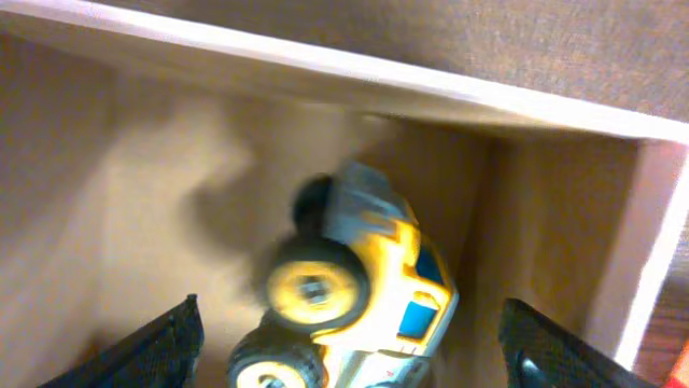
Depth estimate for the point at 89,347, please. In cm, please. No need to be exact. Number only.

18

I need the actual distance from the point at 280,268 to the container at 322,65, not the on-screen one. In cm, please. No need to be exact. Number only.

6

Give me the depth of the point at 355,115. In cm, please. No need to be exact. Number only.

16

What distance separates the container at 322,65 from the camera in cm? No need to be exact. Number only.

7

Of the point at 280,268 and the point at 347,27, which is a longer way from the camera?

point at 347,27

Is the distance from the camera to the point at 336,55 greater than the distance to the point at 258,194? Reply YES or NO.

NO

Tell me how far into the scene the point at 97,107 sits, measured from the camera. In cm, please. No need to be exact. Number only.

16

